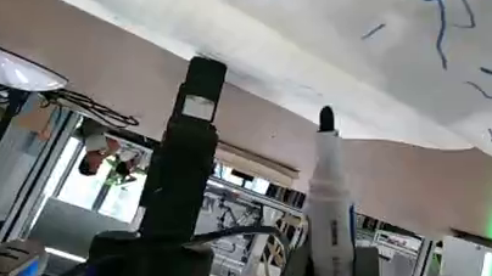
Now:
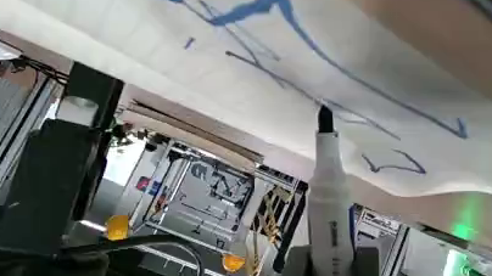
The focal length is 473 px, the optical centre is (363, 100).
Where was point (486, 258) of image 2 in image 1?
out of view
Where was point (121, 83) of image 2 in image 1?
[220, 85]
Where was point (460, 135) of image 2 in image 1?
out of view
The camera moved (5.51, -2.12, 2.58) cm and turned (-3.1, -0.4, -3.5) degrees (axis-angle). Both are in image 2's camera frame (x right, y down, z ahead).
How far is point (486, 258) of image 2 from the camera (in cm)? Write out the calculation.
In image 1: out of view, so can't triangulate
Depth ~ 80.8 cm
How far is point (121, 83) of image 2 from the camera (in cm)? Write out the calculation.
In image 1: (220, 85)
Lens distortion: small
Without the rotation = (220, 85) rotated by (3.1, 0.4, 3.5) degrees = (225, 51)
Parallax in x = 225 - 121 = 104 px
Pixels from centre = 225 - 363 = -138 px
Depth = (focal length * move right - pixels from centre * move ahead) / parallax = (473 * 5.51 - (-138) * 2.58) / 104 = (2606.23 - (-356.04)) / 104 = 2962.27 / 104 = 28.5 cm
